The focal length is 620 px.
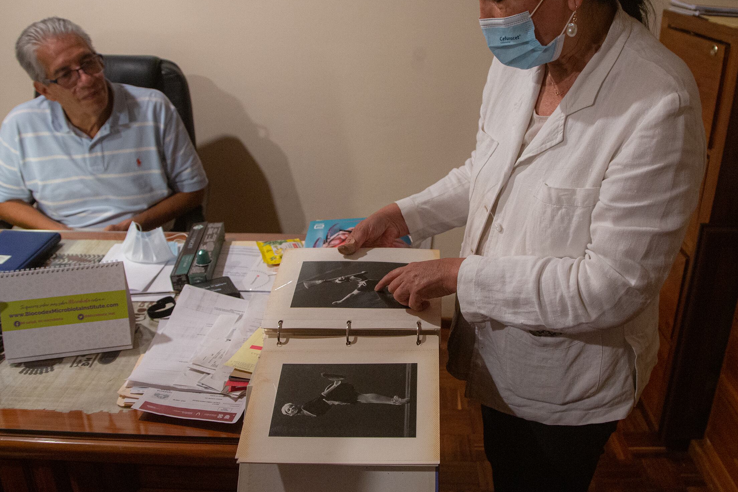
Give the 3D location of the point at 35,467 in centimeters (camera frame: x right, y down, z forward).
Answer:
(-61, 41, 120)

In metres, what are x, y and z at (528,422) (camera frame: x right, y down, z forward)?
(0.29, 0.32, 1.13)

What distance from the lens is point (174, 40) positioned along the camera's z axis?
2.29 metres

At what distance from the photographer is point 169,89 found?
2.10 metres

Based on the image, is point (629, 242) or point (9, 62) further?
point (9, 62)

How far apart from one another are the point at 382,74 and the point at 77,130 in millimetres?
1042

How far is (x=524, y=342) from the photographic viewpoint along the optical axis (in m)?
1.05

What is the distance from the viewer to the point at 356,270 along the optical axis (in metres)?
1.16

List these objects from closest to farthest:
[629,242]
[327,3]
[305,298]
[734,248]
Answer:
[629,242] < [305,298] < [734,248] < [327,3]

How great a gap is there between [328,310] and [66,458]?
1.60 feet

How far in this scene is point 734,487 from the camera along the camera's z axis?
1.73m

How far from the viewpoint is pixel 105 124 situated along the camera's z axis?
1.95m

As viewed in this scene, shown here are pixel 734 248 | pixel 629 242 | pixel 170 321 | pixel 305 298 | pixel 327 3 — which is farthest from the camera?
pixel 327 3

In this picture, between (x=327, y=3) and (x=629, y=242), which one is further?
(x=327, y=3)

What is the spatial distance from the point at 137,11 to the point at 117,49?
0.55 feet

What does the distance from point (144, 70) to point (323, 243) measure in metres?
1.05

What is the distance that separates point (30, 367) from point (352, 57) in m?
1.50

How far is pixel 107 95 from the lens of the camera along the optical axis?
194cm

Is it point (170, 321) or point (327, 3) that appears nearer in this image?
point (170, 321)

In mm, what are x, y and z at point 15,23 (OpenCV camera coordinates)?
(-1302, -823, 2319)

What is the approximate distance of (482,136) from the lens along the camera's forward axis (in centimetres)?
117

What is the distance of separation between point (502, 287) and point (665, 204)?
0.26m

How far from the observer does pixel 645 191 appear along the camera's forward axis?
2.73 feet
